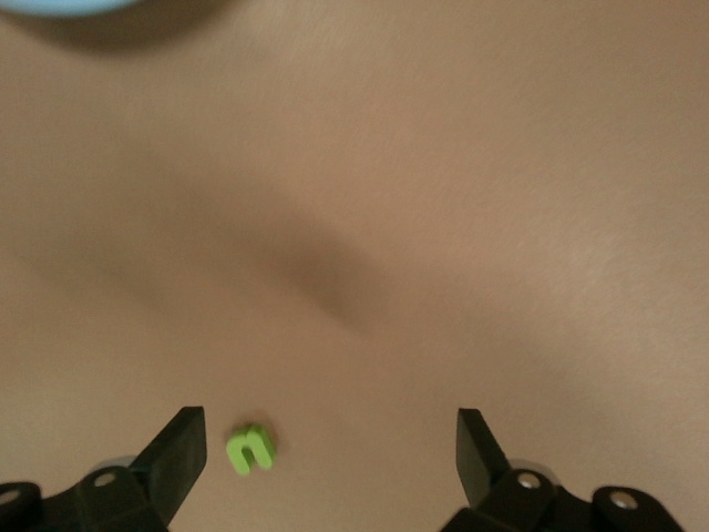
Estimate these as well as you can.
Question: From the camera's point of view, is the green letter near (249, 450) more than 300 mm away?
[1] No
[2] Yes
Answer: 1

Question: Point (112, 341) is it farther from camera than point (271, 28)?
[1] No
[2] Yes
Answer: 2

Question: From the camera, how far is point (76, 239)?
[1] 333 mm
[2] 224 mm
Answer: 2

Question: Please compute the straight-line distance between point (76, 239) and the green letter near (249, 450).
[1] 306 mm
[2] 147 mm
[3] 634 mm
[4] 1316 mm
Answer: 2

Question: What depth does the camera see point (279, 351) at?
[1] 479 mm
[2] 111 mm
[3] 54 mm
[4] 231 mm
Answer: 4

